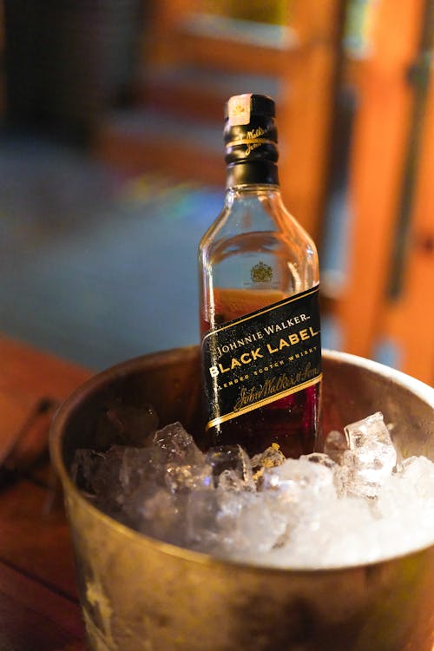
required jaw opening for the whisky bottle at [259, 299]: 7 cm
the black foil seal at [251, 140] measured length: 5 cm
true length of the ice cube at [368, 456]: 5 cm
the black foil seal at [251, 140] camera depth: 61 cm
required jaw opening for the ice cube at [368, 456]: 3 cm
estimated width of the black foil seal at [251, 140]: 3 cm
